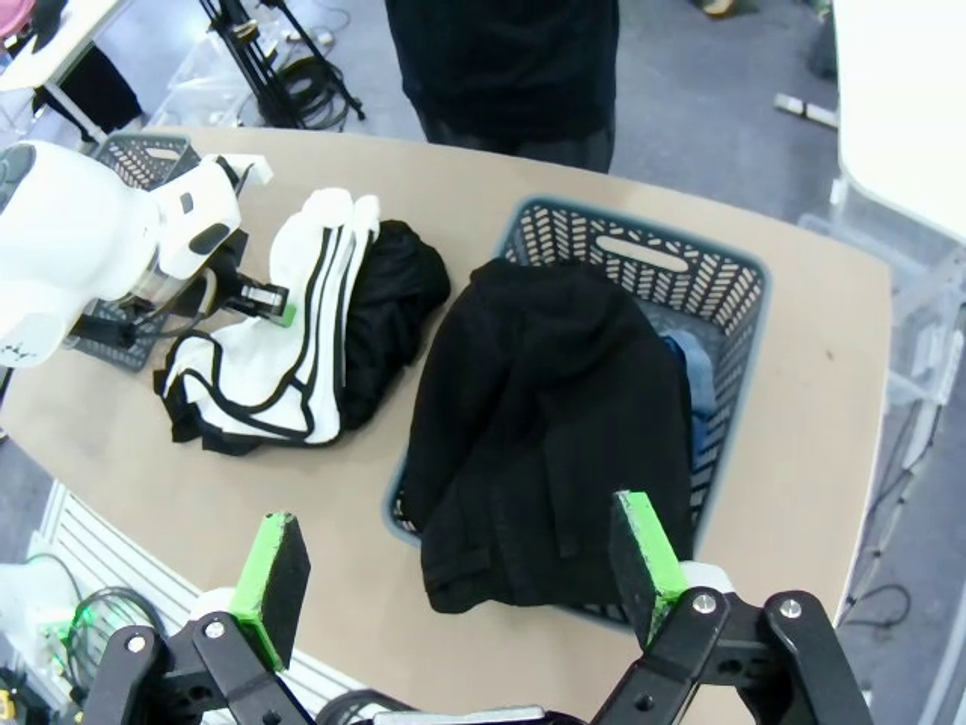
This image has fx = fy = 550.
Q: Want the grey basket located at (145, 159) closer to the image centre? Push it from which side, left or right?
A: left
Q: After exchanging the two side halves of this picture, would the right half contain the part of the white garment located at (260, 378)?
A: yes
